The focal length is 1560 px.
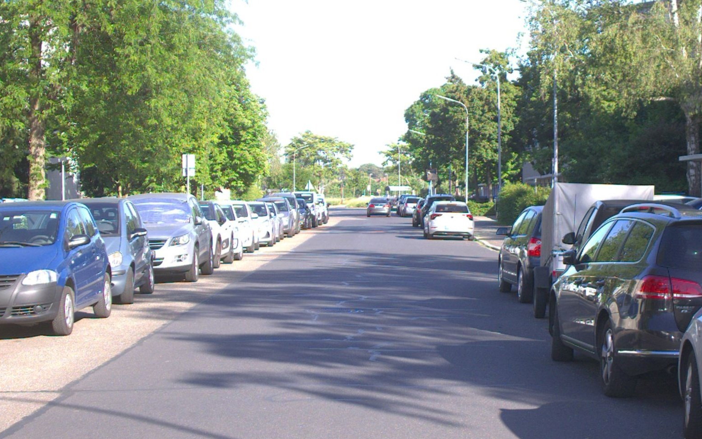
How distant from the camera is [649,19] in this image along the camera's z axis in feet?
178

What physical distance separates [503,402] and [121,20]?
138 ft

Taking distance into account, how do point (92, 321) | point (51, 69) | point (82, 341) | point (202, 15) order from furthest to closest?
point (51, 69)
point (202, 15)
point (92, 321)
point (82, 341)

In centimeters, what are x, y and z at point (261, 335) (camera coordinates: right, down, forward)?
(-97, 125, 1677)

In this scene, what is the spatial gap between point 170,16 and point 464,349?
37.1 m

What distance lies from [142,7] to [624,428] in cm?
4375

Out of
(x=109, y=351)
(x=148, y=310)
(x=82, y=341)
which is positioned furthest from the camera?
(x=148, y=310)

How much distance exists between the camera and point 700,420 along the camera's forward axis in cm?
997

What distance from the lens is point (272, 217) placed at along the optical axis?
4734 centimetres

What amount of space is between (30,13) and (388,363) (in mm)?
43393

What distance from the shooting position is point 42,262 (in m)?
17.6

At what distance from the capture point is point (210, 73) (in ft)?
186

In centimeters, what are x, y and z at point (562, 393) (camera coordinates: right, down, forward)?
(168, 136, 1235)

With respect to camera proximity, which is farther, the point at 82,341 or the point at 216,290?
the point at 216,290

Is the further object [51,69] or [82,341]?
[51,69]

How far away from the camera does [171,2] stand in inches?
2020

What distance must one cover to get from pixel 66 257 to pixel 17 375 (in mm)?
4090

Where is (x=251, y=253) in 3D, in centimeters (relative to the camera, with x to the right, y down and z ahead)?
(-246, 83, 3847)

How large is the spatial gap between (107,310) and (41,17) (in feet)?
106

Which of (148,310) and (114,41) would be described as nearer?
(148,310)

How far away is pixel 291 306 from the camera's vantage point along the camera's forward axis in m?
21.3

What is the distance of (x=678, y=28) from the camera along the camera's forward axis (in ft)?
175

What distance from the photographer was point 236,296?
77.8 ft
